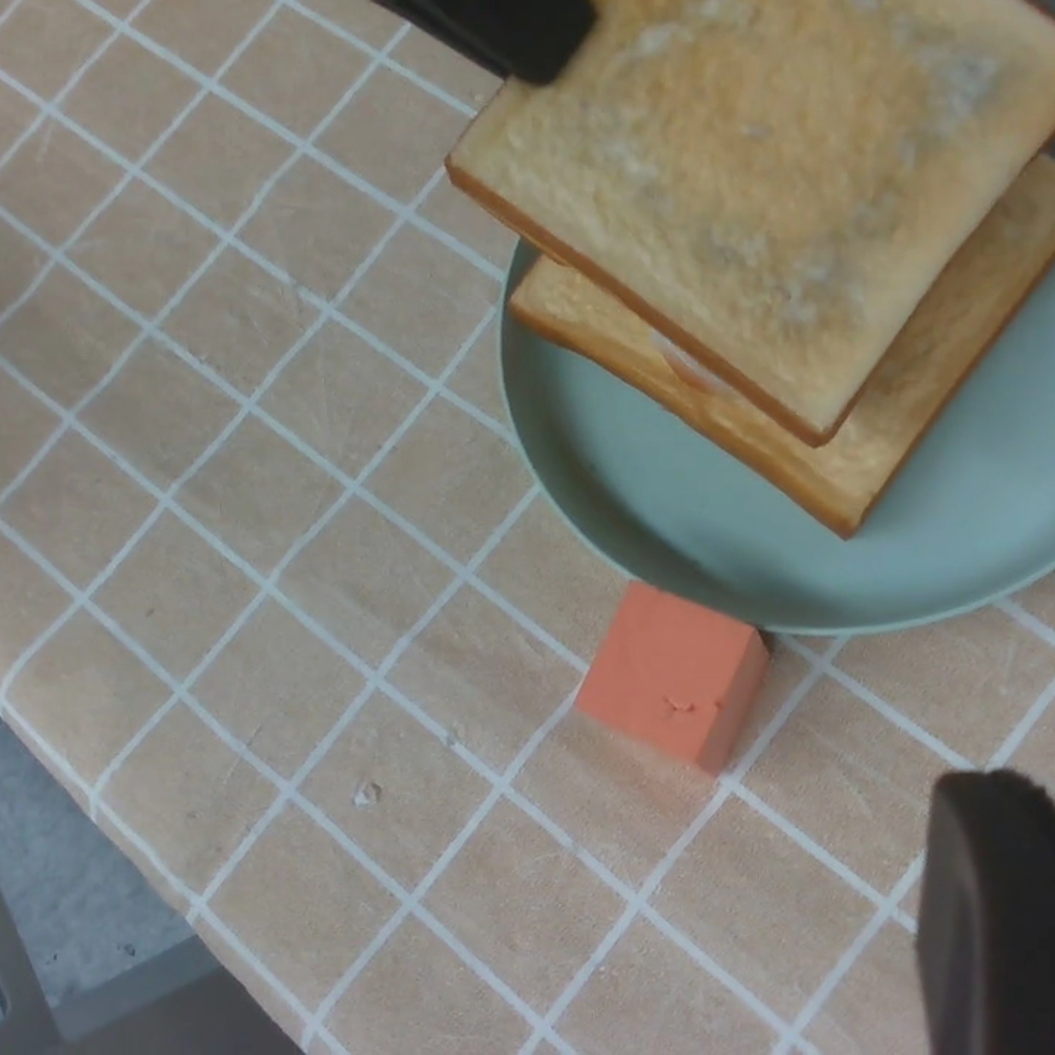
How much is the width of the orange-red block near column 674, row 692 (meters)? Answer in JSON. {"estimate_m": 0.043}
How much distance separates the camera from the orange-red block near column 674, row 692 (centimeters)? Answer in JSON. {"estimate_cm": 32.3}
